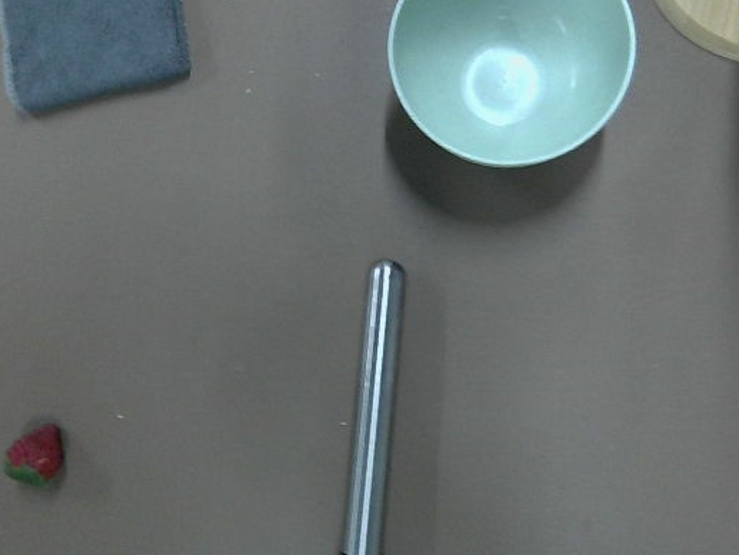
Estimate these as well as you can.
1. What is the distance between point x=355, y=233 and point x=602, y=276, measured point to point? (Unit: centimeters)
15.5 cm
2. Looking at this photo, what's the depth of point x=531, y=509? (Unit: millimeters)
391 mm
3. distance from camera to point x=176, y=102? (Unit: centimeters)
44.3 cm
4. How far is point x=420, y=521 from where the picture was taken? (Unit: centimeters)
39.8 cm
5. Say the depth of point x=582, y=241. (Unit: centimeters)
40.0 cm
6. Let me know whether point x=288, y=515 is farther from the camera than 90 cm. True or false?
false
